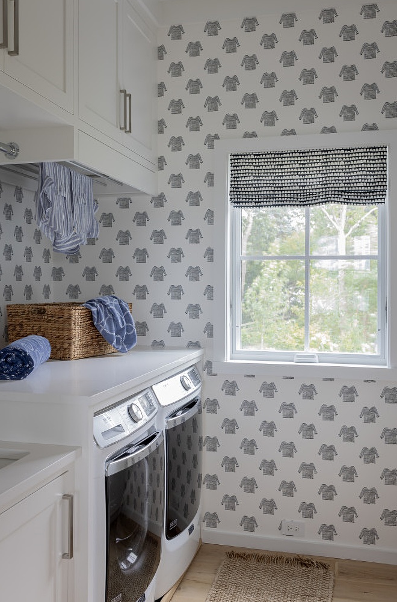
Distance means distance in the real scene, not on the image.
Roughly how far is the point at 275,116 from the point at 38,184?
1165 millimetres

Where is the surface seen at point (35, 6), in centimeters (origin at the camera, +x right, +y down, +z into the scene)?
(-48, -87, 166)

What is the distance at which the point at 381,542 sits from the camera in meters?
2.61

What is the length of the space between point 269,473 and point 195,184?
144cm

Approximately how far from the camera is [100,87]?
212 centimetres

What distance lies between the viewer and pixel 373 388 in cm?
259

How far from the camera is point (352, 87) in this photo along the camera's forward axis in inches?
102

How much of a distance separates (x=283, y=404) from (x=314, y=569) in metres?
0.74

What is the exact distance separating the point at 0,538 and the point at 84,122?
137 centimetres

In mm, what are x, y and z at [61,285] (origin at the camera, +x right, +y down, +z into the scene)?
(-703, -77, 2897)

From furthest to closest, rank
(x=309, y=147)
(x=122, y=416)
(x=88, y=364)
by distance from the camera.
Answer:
(x=309, y=147)
(x=88, y=364)
(x=122, y=416)

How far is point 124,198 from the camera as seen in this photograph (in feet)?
9.36

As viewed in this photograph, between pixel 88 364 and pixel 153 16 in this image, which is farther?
pixel 153 16

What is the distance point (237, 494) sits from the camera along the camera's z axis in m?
2.75

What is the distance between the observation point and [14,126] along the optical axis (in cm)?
189

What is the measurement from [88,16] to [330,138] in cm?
118

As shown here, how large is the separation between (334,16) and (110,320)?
1.72 meters

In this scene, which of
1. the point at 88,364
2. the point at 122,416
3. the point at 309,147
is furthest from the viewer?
the point at 309,147

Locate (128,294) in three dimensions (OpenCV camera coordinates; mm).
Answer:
(-354, -33, 2859)

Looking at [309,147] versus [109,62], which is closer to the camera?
[109,62]

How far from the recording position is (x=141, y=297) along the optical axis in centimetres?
285

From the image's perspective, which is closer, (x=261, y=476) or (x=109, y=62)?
(x=109, y=62)

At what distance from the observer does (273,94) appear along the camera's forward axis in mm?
2673
